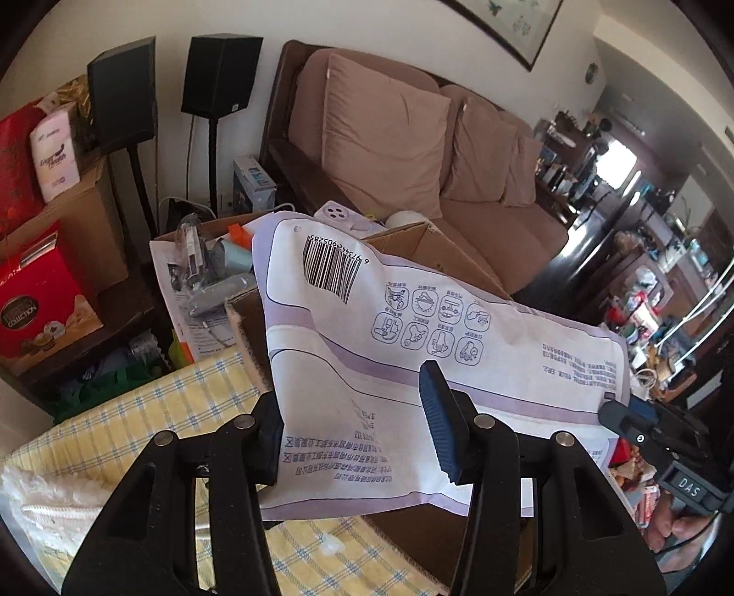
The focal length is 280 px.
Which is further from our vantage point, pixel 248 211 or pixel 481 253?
pixel 481 253

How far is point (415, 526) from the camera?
0.771 feet

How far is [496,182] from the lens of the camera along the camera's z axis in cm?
130.2

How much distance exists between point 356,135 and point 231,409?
72.2 cm

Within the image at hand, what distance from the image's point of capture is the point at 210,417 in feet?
0.851

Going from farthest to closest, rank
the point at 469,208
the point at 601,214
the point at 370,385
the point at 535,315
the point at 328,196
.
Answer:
the point at 601,214, the point at 469,208, the point at 328,196, the point at 535,315, the point at 370,385

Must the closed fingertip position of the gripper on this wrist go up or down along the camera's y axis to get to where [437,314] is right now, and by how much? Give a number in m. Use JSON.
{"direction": "up", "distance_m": 0.026}

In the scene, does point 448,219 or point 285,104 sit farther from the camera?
point 448,219

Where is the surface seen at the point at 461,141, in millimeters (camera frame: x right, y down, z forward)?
(416, -666, 1043)

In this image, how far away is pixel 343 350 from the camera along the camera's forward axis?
0.123 metres

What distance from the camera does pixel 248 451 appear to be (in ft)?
0.217

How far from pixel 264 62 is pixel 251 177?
39.5cm

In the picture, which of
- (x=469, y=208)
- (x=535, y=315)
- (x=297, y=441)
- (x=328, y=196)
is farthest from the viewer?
(x=469, y=208)

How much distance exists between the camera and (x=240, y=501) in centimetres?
4.6

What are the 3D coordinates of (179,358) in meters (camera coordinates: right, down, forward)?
(-0.454, 0.154, 0.576)

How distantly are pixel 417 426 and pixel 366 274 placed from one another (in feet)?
0.246

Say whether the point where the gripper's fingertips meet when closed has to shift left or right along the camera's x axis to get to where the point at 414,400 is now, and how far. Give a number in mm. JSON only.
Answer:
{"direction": "right", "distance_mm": 24}

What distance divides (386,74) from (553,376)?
947mm

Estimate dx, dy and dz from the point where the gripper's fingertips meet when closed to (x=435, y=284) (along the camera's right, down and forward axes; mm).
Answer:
(35, -40, 5)

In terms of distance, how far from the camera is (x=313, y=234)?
12.1 centimetres

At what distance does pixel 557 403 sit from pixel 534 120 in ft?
8.537

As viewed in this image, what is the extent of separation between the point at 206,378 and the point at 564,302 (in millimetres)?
2257

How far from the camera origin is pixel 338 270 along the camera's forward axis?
12.0 centimetres

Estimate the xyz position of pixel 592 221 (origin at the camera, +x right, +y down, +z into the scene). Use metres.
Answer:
(3.153, -1.034, 2.887)

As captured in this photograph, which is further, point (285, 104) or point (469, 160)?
point (469, 160)

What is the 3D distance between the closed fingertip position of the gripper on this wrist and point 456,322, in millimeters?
50

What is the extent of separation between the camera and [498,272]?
0.989 metres
